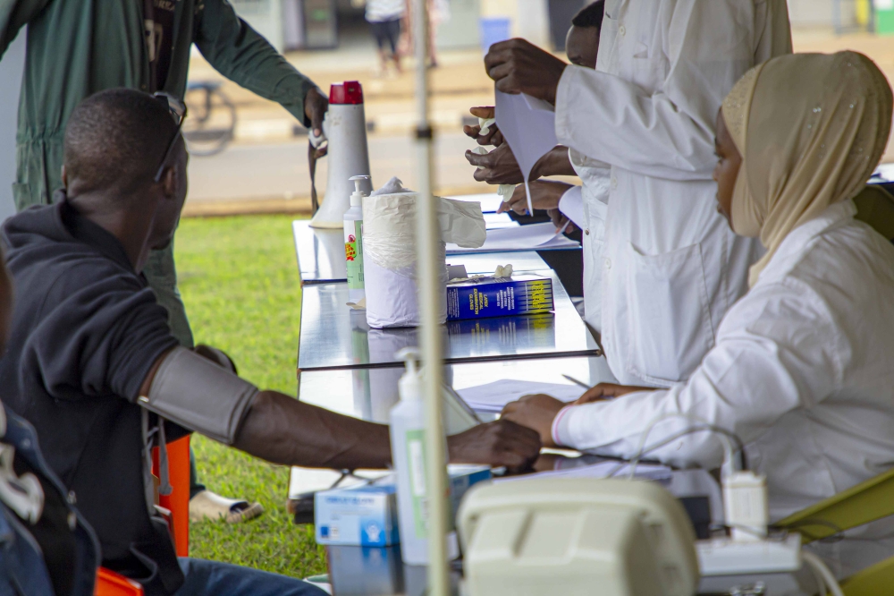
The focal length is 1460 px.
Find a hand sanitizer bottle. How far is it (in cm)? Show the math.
Location: (412, 465)
Edges: (405, 349), (419, 564)
Apparent span = √((419 - 405)² + (564 - 349)²) = 215 px
Real span ≈ 20.2 cm
Distance from the camera = focal length · real span / apparent span = 1460 · 20.2 / 215 = 137.2 cm
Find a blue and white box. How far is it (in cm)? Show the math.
Location: (376, 508)
Edges: (316, 528), (489, 474)
Apparent span = √((489 - 316)² + (528 - 474)²) = 181 px
Real span ≈ 18.0 cm
Distance from the camera = focal length · real span / apparent span = 1460 · 18.0 / 181 = 145.2 cm
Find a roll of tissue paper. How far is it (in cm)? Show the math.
Location: (402, 250)
Edges: (370, 325), (433, 198)
Apparent span = √((433 - 370)² + (325 - 198)²) = 142 px
Real span ≈ 20.2 cm
Distance from the camera = focal length · real span / apparent span = 1460 · 20.2 / 142 = 207.7 cm
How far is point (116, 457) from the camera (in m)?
1.633
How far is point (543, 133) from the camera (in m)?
2.130
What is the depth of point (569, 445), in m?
1.646
